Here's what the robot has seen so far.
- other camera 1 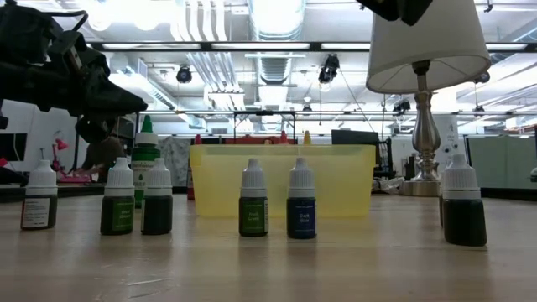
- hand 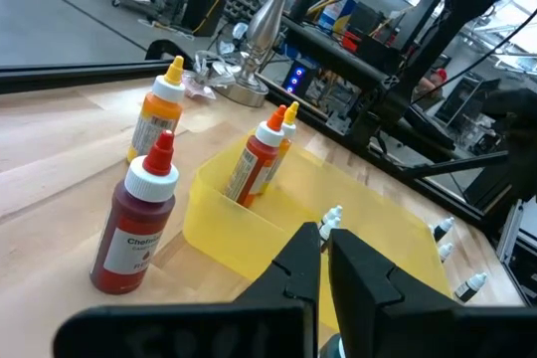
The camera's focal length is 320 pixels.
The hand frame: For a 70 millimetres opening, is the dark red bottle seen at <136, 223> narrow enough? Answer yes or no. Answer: Yes
